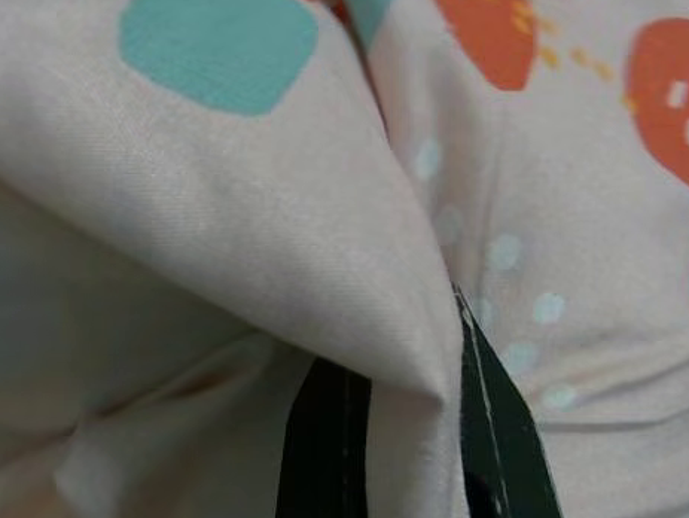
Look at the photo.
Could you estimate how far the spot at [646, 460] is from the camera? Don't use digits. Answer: Eleven centimetres.
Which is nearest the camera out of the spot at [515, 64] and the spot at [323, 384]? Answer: The spot at [323, 384].
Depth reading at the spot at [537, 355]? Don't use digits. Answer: Ten centimetres.
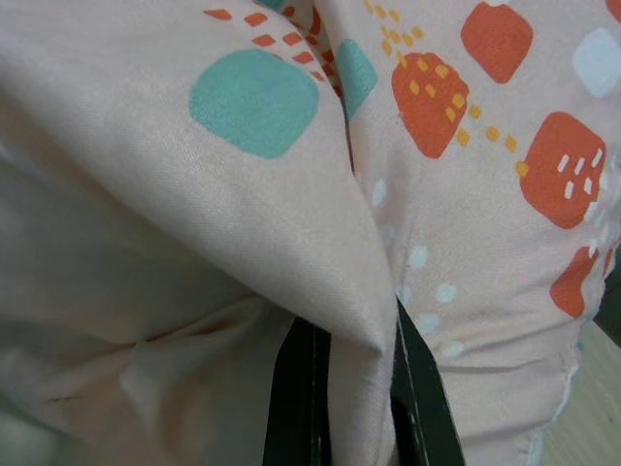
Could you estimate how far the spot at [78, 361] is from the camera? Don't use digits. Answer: Eleven centimetres.
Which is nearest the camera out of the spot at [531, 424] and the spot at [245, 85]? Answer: The spot at [245, 85].
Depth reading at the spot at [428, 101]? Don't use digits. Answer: Ten centimetres.
